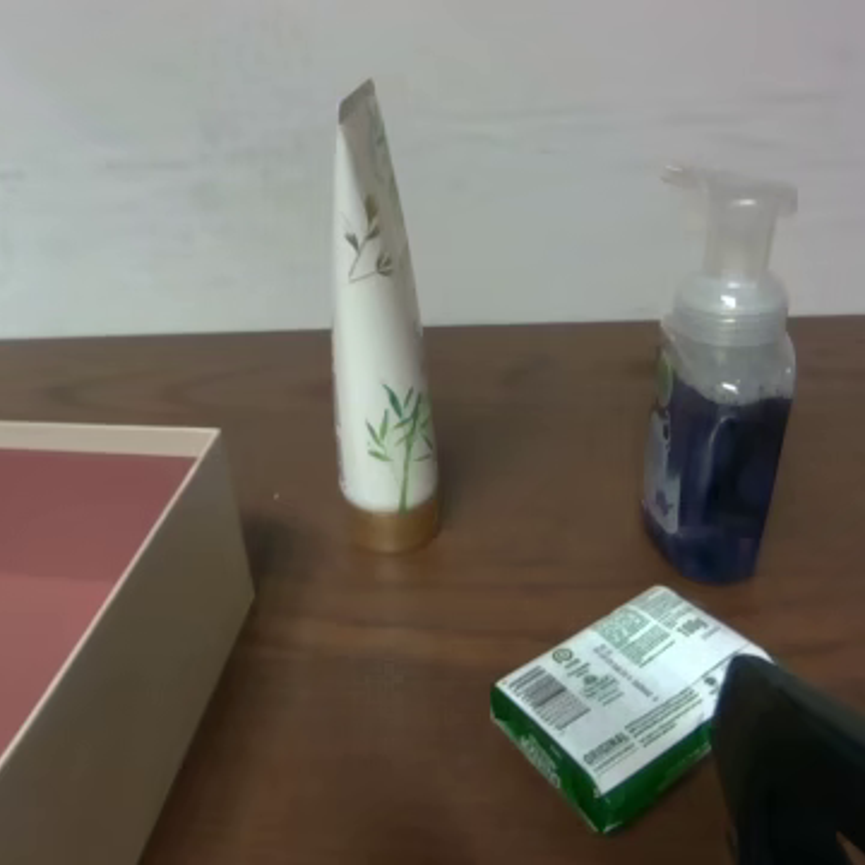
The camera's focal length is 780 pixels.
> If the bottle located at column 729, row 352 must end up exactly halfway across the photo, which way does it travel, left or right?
left
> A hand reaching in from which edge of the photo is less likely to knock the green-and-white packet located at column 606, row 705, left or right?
left
